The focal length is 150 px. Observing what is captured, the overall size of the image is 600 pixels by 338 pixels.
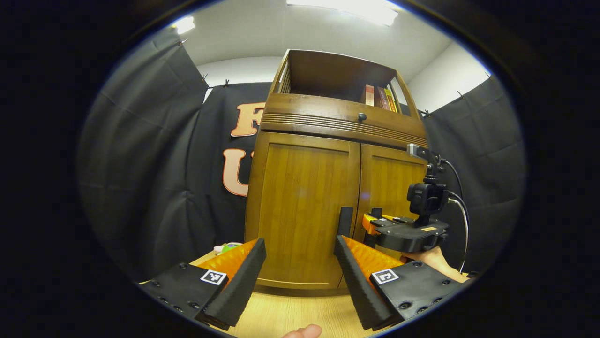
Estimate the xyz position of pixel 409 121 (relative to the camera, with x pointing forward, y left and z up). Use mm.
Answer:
(369, -366, 188)

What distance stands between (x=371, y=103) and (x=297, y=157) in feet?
1.523

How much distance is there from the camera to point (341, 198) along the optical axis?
1.093ft

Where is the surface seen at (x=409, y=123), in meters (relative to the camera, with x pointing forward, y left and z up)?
(0.367, -0.359, 0.176)

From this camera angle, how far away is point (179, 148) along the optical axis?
678 mm

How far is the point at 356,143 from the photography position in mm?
357

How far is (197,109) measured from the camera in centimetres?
80.9

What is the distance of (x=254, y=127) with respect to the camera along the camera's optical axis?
0.865 metres

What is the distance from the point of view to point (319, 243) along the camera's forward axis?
0.315 m

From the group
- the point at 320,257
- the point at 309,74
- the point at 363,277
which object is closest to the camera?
the point at 363,277

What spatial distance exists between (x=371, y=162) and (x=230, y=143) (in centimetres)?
82.3

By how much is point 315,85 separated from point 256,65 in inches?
34.00

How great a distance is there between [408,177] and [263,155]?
403 mm

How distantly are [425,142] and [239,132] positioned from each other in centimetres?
96.3

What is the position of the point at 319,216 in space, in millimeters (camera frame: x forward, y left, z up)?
(325, -48, -117)

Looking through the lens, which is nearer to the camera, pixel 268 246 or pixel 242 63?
pixel 268 246

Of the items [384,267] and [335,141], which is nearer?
[384,267]

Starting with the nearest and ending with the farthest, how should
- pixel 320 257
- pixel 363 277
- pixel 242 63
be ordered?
pixel 363 277 < pixel 320 257 < pixel 242 63

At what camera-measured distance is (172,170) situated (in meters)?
0.626

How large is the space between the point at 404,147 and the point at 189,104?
47.02 inches

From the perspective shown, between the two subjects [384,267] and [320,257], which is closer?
[384,267]

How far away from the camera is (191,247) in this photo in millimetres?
620

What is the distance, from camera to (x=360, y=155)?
353 millimetres
